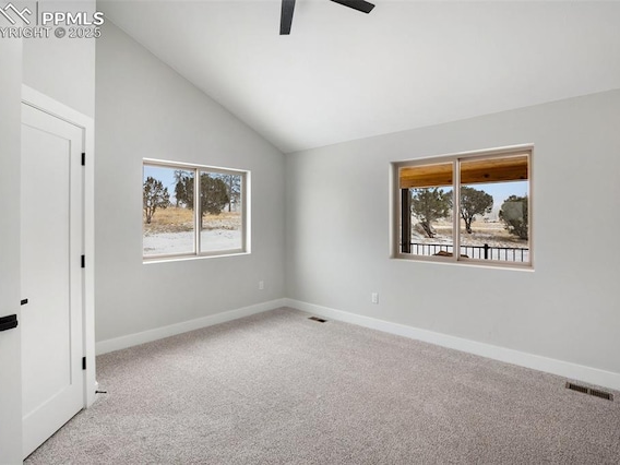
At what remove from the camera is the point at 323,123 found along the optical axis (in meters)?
4.34

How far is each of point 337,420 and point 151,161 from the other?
334cm

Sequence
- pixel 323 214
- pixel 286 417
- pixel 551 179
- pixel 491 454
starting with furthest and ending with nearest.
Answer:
pixel 323 214 > pixel 551 179 > pixel 286 417 > pixel 491 454

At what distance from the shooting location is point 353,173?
452cm

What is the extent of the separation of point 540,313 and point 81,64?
4234 millimetres

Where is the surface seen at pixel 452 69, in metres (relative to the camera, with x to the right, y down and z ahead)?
(1.26, -1.44, 3.01)

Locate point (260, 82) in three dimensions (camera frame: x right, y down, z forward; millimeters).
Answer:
(-559, -1701, 3900)

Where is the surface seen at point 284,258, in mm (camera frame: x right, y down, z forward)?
(-399, 403, 5415)

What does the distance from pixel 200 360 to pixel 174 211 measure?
187 centimetres

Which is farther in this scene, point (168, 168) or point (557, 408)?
point (168, 168)

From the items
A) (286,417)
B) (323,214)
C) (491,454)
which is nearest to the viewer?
(491,454)

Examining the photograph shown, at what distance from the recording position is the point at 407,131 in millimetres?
3962

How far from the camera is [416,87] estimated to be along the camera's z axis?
10.9 feet

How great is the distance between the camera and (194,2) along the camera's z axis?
120 inches

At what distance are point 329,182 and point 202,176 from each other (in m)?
1.70

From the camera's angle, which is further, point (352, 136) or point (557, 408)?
point (352, 136)

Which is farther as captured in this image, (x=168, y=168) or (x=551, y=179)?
(x=168, y=168)

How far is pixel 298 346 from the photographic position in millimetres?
3707

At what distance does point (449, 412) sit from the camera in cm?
241

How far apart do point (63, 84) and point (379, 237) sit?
3332 millimetres

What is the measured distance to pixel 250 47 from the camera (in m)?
3.40

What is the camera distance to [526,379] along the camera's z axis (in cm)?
289

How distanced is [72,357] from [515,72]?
13.3 feet
